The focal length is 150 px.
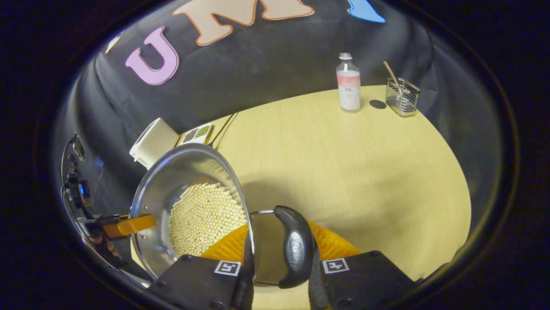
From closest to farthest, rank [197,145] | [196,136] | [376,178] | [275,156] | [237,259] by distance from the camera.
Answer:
[237,259]
[197,145]
[376,178]
[275,156]
[196,136]

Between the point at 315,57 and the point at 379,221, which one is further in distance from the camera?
the point at 315,57

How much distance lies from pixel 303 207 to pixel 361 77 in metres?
0.548

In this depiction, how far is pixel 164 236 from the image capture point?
0.179 meters

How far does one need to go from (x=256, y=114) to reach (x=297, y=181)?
344 millimetres

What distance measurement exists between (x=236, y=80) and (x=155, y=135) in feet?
1.349

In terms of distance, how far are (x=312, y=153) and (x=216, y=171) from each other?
0.218m

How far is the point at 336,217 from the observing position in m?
0.223

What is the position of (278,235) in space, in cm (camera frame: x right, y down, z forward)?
(0.6, 16.3, 22.9)

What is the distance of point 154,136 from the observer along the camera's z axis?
46.0 centimetres

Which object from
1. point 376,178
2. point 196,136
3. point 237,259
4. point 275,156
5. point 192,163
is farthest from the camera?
point 196,136

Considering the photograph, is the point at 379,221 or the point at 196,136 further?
the point at 196,136

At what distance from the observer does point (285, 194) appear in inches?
11.32

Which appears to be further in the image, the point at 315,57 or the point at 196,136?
the point at 196,136

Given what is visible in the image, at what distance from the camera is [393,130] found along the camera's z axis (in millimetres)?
291

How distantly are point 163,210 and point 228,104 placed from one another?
0.485 metres

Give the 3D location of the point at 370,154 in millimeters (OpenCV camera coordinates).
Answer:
(209, -3, 277)

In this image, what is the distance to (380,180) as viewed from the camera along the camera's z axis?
0.766 feet

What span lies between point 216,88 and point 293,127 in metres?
0.336

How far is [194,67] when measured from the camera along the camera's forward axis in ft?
1.252

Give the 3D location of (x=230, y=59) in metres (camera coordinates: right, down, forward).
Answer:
(-0.146, -0.358, 0.377)

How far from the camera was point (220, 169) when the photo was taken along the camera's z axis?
0.615ft

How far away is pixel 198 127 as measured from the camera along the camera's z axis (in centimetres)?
58.0
